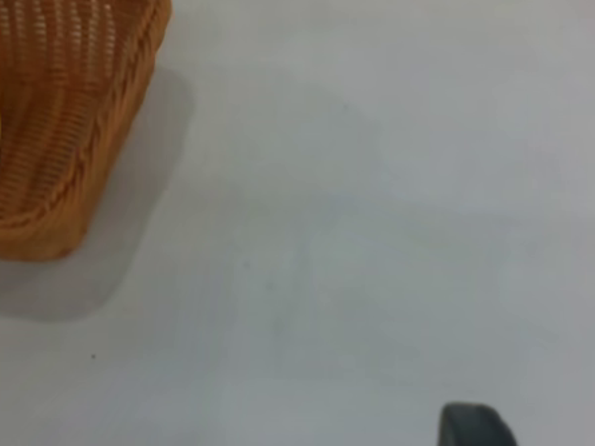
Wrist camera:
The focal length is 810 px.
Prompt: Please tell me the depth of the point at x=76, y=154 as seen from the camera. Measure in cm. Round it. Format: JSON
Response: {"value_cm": 41}

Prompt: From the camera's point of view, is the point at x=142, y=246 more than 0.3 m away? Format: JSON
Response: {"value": true}

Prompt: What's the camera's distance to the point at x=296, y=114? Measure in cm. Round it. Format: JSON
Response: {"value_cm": 54}

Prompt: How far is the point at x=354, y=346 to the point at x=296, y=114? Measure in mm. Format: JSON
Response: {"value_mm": 170}

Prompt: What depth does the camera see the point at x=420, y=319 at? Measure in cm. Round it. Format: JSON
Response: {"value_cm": 46}

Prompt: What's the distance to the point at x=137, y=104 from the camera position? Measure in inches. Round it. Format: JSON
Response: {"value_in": 20}

